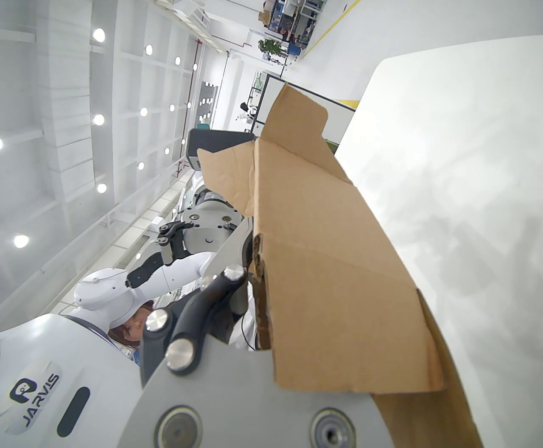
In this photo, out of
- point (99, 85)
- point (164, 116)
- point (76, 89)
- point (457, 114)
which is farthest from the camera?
point (164, 116)

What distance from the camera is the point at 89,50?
134.31 inches

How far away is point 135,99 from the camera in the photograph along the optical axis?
4888 mm

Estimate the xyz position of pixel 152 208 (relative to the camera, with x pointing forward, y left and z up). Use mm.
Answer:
(6307, 3514, 192)

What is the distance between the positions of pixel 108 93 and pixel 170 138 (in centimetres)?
258.6

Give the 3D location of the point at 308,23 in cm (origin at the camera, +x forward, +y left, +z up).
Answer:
(446.0, -105.6, 450.2)

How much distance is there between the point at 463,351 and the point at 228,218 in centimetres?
27.2

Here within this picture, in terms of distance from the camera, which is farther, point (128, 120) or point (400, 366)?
point (128, 120)

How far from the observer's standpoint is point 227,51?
6.08 meters

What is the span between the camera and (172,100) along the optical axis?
20.607 ft

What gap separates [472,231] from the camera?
0.19 metres

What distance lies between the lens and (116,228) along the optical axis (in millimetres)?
5343

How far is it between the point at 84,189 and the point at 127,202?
4.406 ft

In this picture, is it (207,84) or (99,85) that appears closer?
(99,85)

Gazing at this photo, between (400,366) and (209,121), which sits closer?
(400,366)

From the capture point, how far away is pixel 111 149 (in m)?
4.59

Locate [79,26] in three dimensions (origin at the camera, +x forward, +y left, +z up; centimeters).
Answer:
(302.5, 314.7, 320.9)

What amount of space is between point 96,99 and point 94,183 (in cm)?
185.7

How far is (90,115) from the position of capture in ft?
13.48

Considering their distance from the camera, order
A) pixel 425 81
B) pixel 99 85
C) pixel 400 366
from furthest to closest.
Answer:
1. pixel 99 85
2. pixel 425 81
3. pixel 400 366

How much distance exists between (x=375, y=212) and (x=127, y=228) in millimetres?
6633

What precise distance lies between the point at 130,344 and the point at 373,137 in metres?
1.15

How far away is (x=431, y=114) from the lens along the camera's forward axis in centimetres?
26.9
